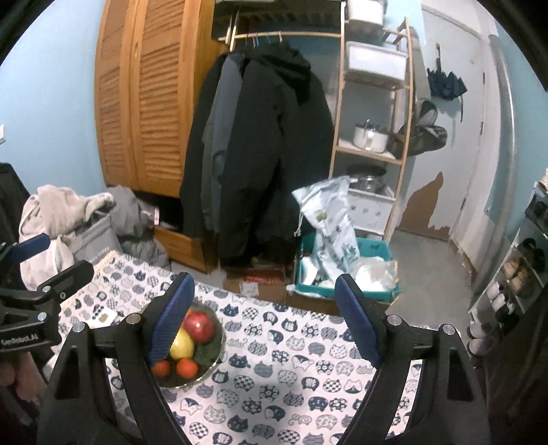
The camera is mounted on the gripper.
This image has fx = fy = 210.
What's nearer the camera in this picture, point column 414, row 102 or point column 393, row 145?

Point column 414, row 102 and point column 393, row 145 differ in depth, and the closer of them is point column 414, row 102.

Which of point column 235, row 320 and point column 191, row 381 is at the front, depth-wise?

Of point column 235, row 320 and point column 191, row 381, the shallower in depth is point column 191, row 381.

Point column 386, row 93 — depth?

The range from the camera to point column 386, row 93 is 30.5 inches.

